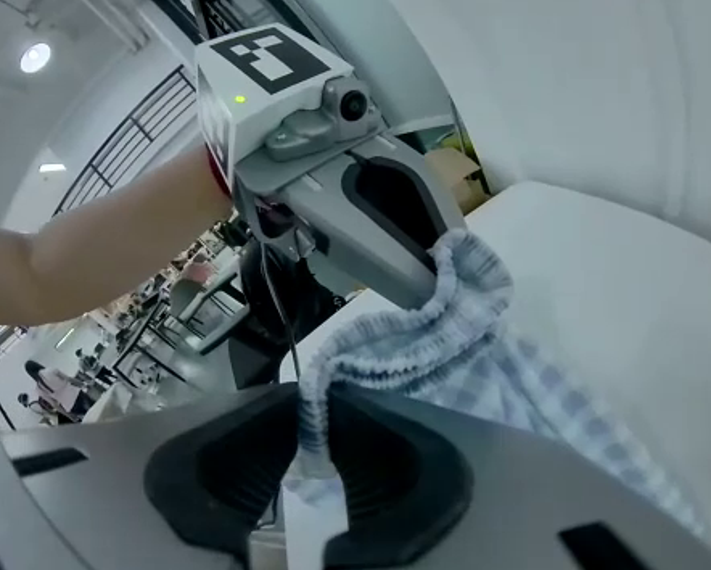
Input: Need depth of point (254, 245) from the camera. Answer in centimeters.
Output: Its depth is about 94.8 cm.
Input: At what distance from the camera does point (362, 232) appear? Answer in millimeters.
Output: The depth is 111 mm.
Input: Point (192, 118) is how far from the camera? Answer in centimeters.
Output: Estimated at 294.9 cm.
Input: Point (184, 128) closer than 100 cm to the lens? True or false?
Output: false
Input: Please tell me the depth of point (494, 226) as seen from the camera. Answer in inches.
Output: 15.3 in, roughly.
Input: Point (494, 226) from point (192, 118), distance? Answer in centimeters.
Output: About 470.7 cm.
